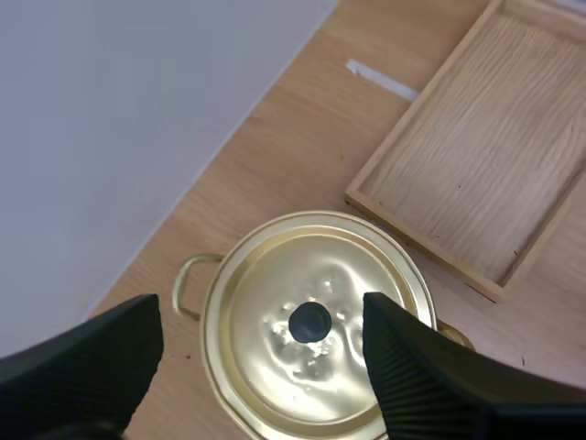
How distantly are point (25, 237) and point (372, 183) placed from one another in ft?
0.964

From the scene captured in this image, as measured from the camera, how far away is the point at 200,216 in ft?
1.302

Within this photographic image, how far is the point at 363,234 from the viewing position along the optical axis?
0.915 ft

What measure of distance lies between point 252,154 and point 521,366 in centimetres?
32.5

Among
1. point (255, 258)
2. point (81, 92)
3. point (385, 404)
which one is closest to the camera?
point (385, 404)

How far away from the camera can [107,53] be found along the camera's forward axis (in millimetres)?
232

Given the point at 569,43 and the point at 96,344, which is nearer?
the point at 96,344

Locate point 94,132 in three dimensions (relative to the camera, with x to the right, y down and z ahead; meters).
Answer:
(-0.147, -0.060, 0.257)

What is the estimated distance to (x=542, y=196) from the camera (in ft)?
1.040

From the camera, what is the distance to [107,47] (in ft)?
0.752

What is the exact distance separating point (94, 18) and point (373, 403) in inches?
12.06

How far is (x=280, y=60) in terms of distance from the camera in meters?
0.395

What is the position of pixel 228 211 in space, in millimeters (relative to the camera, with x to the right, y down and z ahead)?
(-75, -4, 391)

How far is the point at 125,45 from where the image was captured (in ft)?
0.784

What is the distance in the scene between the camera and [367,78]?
40.0 cm

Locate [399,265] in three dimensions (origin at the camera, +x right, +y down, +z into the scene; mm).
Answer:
(76, 38, 267)

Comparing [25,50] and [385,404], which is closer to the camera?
[385,404]

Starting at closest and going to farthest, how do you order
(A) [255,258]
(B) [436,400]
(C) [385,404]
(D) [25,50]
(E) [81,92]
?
(B) [436,400] < (C) [385,404] < (D) [25,50] < (E) [81,92] < (A) [255,258]

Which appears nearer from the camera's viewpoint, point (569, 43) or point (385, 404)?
point (385, 404)

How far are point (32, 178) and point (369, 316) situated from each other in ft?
0.810

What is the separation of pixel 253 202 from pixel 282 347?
17.0 centimetres

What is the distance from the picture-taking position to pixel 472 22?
0.390 metres

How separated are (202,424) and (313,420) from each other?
0.140 m
